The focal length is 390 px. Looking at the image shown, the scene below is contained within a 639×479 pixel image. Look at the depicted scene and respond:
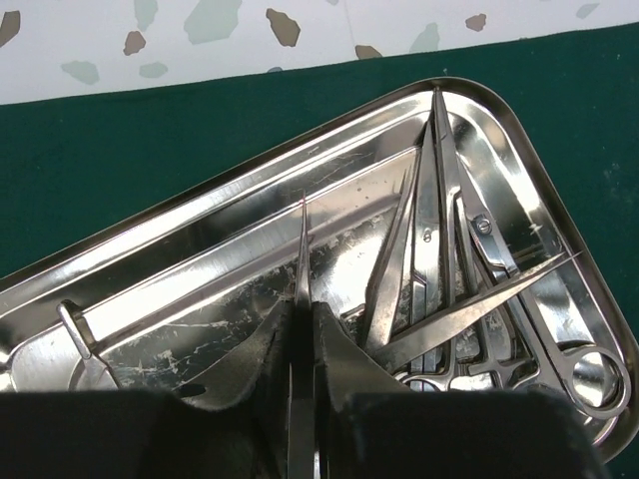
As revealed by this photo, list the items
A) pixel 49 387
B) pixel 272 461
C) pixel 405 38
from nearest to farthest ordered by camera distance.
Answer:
pixel 272 461 → pixel 49 387 → pixel 405 38

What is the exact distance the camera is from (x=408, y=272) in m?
0.158

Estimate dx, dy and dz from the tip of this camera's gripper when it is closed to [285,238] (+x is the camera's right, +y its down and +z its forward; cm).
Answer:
(-0.8, -2.6, 0.8)

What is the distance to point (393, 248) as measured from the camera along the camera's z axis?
15.7cm

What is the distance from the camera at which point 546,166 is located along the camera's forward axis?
16.6cm

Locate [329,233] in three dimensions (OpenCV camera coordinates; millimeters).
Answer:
(2, -4, 157)

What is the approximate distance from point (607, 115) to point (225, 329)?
0.616ft

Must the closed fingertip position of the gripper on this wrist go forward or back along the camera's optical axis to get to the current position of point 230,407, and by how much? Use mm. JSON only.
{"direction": "back", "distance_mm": 96}

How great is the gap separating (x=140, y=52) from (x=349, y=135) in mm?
96

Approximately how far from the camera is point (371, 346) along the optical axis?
0.501 ft

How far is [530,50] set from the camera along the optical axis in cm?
17.1

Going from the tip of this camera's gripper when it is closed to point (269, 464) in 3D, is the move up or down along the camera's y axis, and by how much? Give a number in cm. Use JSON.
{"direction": "down", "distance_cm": 2.4}

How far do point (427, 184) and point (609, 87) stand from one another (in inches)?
3.79

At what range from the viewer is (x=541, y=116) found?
0.168 metres

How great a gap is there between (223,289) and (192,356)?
0.093ft

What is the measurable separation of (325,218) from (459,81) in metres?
0.078

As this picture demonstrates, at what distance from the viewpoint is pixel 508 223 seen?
16.1 cm

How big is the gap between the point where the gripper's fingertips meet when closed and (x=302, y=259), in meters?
0.019

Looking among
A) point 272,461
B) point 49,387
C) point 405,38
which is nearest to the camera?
point 272,461

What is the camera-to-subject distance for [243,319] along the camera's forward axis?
153mm

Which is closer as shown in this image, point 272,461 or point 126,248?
point 272,461

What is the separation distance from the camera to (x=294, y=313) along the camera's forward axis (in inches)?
5.75

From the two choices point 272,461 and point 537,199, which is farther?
point 537,199

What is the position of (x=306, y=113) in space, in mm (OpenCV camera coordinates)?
(-8, -54, 163)

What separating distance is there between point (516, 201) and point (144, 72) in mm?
165

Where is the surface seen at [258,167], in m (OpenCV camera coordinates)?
(-0.027, -0.030, 0.156)
